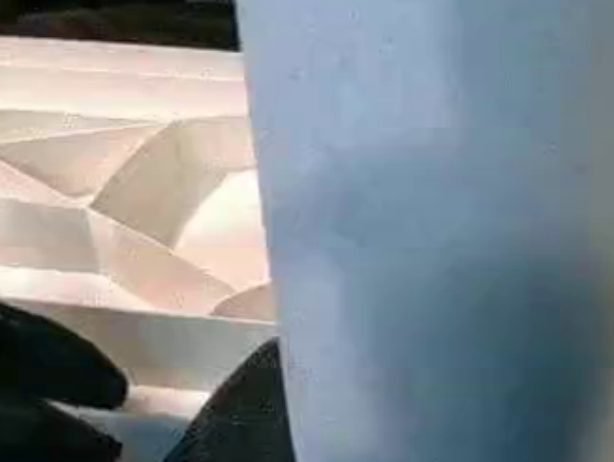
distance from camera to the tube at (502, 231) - 4.9 cm
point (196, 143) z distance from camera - 48.0 cm
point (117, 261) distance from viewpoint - 38.0 cm
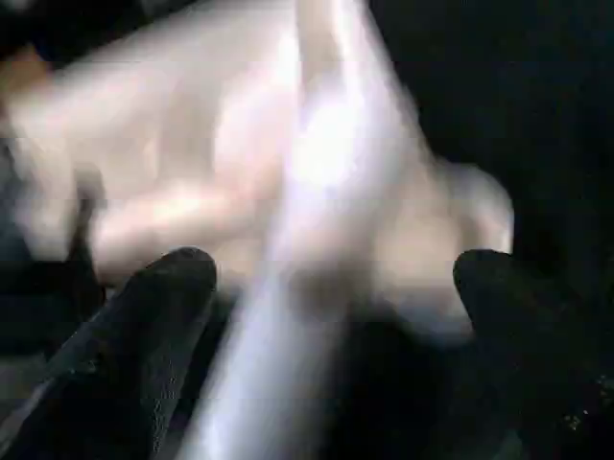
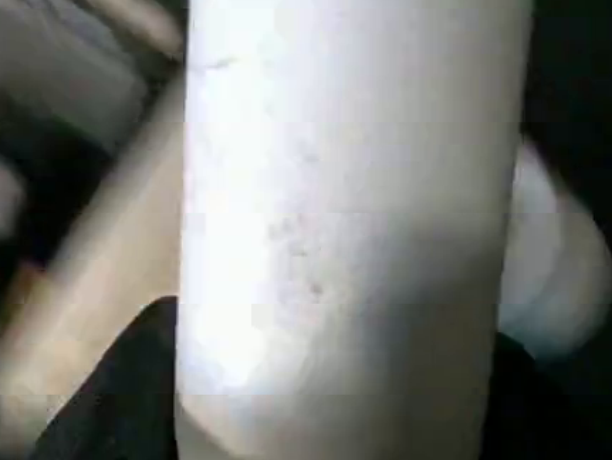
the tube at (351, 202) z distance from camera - 6.3 cm
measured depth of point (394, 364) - 6.6 cm
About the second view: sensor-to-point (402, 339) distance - 19.2 cm
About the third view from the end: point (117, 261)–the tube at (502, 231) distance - 34.7 cm
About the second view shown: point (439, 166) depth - 26.0 cm
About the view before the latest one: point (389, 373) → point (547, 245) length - 11.4 cm
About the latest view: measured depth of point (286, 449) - 6.6 cm
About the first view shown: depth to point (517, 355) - 5.3 cm
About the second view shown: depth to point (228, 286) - 22.0 cm
